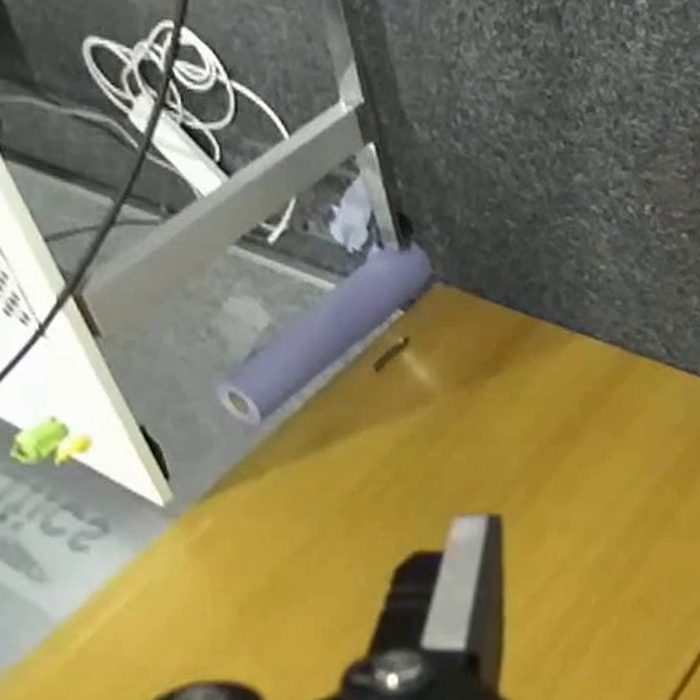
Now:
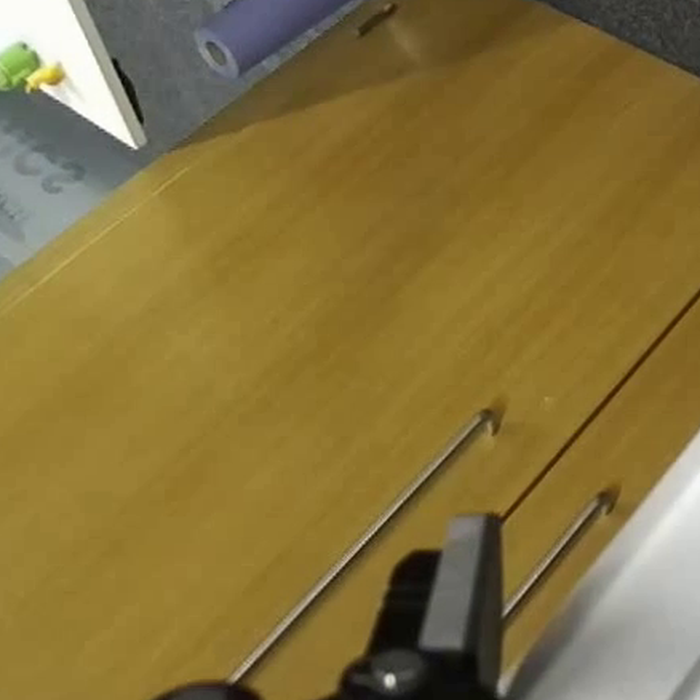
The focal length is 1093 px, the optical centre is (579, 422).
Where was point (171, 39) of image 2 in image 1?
[190, 377]
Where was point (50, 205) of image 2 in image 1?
[77, 565]
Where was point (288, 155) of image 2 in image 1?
[312, 495]
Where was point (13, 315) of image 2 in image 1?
[41, 691]
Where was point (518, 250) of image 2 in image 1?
[549, 571]
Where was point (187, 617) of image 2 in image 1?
out of view
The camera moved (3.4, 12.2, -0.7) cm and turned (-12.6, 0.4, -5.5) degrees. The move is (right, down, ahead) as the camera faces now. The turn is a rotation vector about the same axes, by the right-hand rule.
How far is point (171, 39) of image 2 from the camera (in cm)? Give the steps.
Same point in image 1: (190, 377)
Lens distortion: small
With the camera's turn undone = (190, 377) rotated by (12.6, -0.4, 5.5) degrees = (185, 90)
Parallax in y = 90 − 39 = 51 px
Pixels from centre = 90 − 422 = -332 px
Depth = (focal length × move down − pixels from centre × move ahead) ÷ parallax = (1093 × 12.2 − (-332) × (-0.7)) ÷ 51 = (13334.6 − 232.4) ÷ 51 = 13102.2 ÷ 51 = 256.9 cm
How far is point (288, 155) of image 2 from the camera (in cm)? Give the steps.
Same point in image 1: (312, 495)
Lens distortion: small
With the camera's turn undone = (312, 495) rotated by (12.6, -0.4, 5.5) degrees = (306, 227)
Parallax in y = 227 − 155 = 72 px
Pixels from centre = 227 − 422 = -195 px
Depth = (focal length × move down − pixels from centre × move ahead) ÷ parallax = (1093 × 12.2 − (-195) × (-0.7)) ÷ 72 = (13334.6 − 136.5) ÷ 72 = 13198.1 ÷ 72 = 183.3 cm
